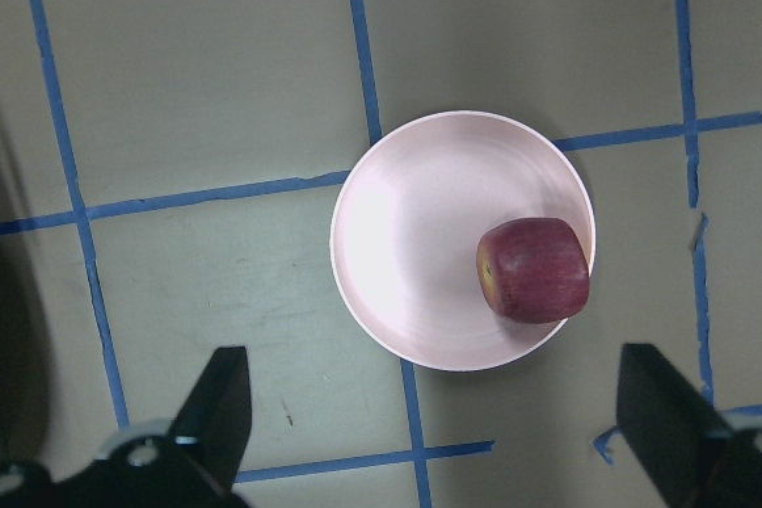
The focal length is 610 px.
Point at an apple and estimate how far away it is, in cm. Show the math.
Location: (533, 271)
Endpoints: (478, 271), (588, 271)
Size in the image = 588 - 478 = 110 px
Real size: about 7.9 cm
Distance from the camera = focal length * real size / size in the image = 610 * 7.9 / 110 = 43.8 cm
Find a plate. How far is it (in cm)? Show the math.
Location: (404, 240)
Endpoints: (401, 358), (520, 124)
Size in the image = sqrt((520 - 401)^2 + (358 - 124)^2) = 263 px
Real size: about 19.7 cm
Distance from the camera = focal length * real size / size in the image = 610 * 19.7 / 263 = 45.7 cm
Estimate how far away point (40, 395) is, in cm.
50.5
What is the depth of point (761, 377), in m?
0.498
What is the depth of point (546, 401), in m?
0.502
